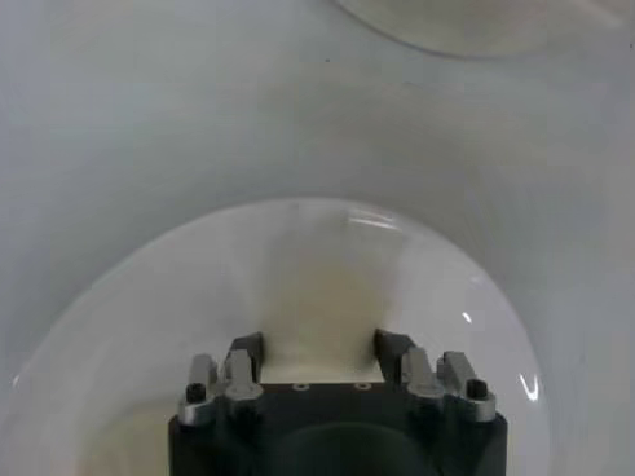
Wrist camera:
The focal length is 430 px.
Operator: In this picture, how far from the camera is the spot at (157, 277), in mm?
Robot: Approximately 219 mm.
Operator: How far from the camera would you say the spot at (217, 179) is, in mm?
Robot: Approximately 230 mm.
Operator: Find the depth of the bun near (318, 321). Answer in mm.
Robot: Approximately 241 mm.
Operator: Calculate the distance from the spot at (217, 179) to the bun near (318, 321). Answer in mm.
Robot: Approximately 96 mm.
